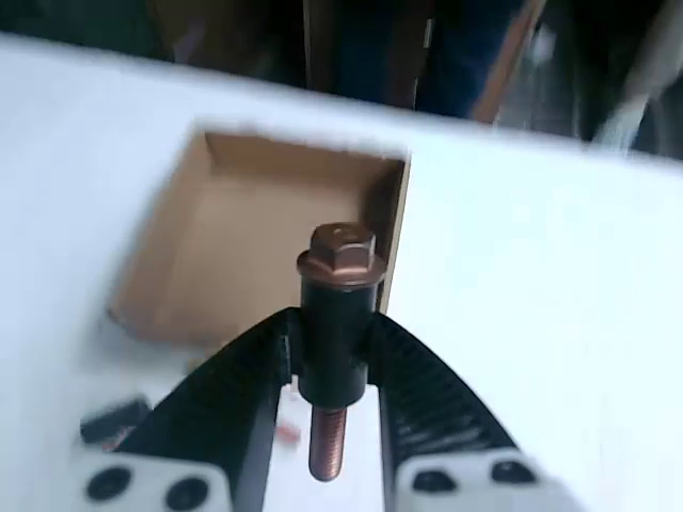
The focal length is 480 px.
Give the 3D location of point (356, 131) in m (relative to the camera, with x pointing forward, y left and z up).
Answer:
(0.397, -0.005, 0.103)

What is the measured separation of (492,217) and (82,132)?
0.330 m

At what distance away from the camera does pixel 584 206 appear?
36.1cm

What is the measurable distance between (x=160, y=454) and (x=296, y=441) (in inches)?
8.17

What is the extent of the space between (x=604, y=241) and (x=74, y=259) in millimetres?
370

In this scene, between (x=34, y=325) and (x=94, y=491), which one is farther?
(x=34, y=325)

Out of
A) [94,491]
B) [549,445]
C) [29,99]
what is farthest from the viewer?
[29,99]

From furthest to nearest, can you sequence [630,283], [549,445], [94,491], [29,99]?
[29,99], [630,283], [549,445], [94,491]

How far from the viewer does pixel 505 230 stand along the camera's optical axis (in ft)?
1.145

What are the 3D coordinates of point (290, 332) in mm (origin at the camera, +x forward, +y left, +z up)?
(124, 16, -20)

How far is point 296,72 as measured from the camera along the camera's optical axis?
1.281 metres

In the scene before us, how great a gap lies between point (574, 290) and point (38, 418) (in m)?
0.341

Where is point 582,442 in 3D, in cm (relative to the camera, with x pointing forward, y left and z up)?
(27.8, -13.3, -10.7)

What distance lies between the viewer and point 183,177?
32.5 cm

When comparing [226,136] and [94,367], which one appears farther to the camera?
[226,136]

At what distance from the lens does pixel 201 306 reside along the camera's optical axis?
31.2 cm

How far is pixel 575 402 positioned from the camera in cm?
28.8

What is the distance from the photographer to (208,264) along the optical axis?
1.073 feet

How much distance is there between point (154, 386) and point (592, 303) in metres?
0.283

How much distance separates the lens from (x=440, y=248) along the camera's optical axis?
341 millimetres

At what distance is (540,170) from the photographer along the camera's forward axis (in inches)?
14.90

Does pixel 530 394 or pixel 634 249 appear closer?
pixel 530 394

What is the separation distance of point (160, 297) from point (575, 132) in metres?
1.150
